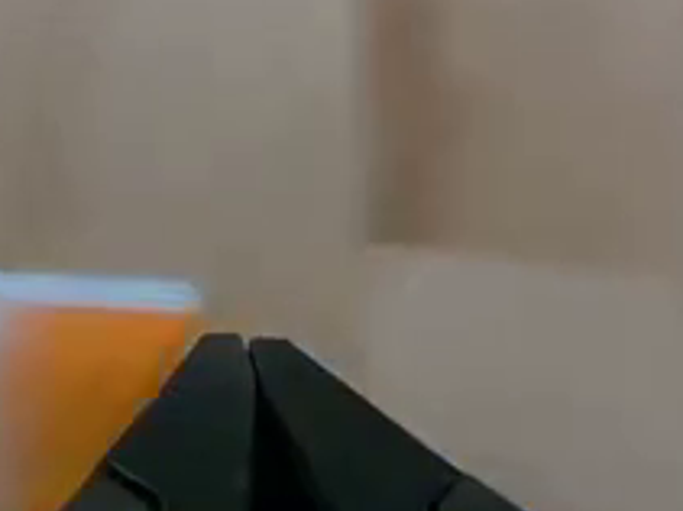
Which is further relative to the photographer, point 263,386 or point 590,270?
point 590,270

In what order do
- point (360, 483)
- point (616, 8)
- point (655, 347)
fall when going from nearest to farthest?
point (360, 483)
point (655, 347)
point (616, 8)

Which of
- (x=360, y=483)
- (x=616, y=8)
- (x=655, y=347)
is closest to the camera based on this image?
(x=360, y=483)

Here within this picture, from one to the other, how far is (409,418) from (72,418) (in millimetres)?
41

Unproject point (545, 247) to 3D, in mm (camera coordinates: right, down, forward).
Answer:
(26, -1, 146)

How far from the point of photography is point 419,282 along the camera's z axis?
0.455 ft

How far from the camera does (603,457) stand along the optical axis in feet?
0.436

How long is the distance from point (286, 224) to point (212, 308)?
16mm

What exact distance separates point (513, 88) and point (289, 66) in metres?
0.033

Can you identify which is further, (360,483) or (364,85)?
(364,85)

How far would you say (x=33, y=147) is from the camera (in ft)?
0.445

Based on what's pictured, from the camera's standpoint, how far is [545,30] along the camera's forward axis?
16.5cm

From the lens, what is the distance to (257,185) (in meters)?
0.140

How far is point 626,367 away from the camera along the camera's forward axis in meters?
0.140

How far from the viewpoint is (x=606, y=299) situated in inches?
5.66

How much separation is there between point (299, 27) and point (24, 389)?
7.0 centimetres

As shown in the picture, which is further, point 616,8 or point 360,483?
point 616,8

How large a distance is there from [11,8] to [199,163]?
0.037 m

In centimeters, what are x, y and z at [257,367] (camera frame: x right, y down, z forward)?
(-0.8, 1.0, 9.6)

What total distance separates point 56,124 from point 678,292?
85mm

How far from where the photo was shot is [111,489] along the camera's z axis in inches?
2.77

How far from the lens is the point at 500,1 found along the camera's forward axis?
166 mm

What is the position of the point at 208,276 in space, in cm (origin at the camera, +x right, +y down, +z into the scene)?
(-1.7, 0.3, 13.2)
